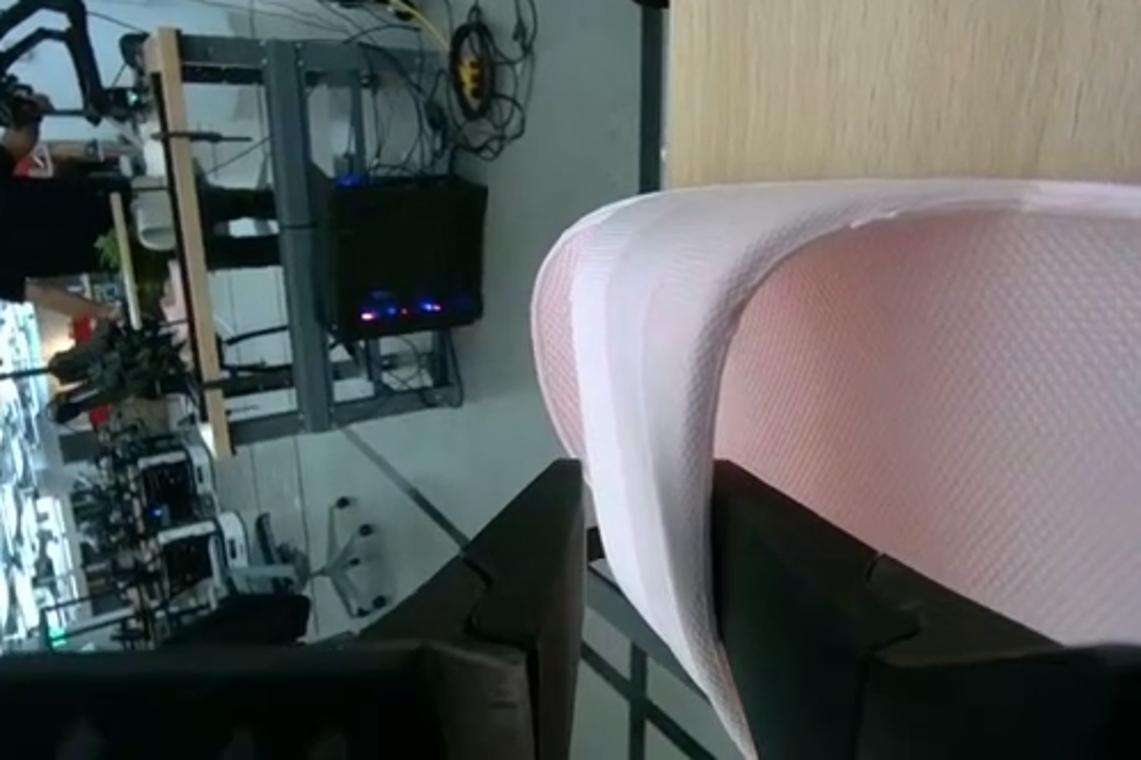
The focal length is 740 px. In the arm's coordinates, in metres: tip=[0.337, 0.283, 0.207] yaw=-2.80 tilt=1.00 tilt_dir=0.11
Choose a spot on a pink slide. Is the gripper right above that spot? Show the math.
Pink slide: pixel (981, 358)
Going straight down, the gripper lands at: (900, 423)
Offset right in the image ≈ 0.020 m
Offset up in the image ≈ 0.016 m
Image right, in the arm's axes = (cos(yaw), sin(yaw)) = (cos(-2.80), sin(-2.80)) = (-0.942, -0.335)
Image up, in the arm's axes = (-sin(yaw), cos(yaw)) = (0.335, -0.942)
Move = offset right · image right + offset up · image up = 0.020 · (-0.942, -0.335) + 0.016 · (0.335, -0.942) = (-0.013, -0.022) m
New position = tip + move = (0.337, 0.283) + (-0.013, -0.022) = (0.324, 0.261) m
Distance to move = √((-0.013)² + (-0.022)²) = 0.026 m
Lined up (within 0.02 m)? 0.026 ≥ 0.02, so no
